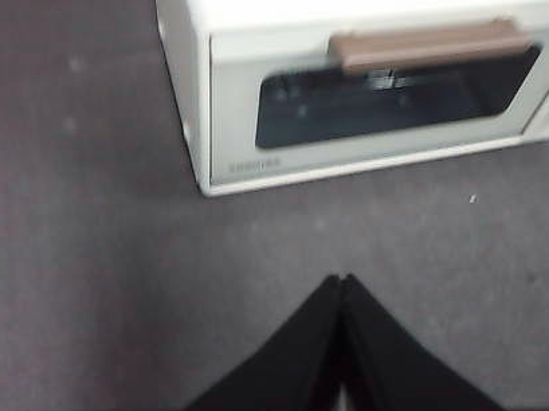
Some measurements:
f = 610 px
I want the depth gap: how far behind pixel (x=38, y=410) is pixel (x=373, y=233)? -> Around 92 mm
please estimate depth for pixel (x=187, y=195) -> Around 523 mm
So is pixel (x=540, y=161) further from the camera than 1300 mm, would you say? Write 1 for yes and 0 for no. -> 0
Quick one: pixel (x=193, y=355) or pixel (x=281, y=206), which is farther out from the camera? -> Pixel (x=281, y=206)
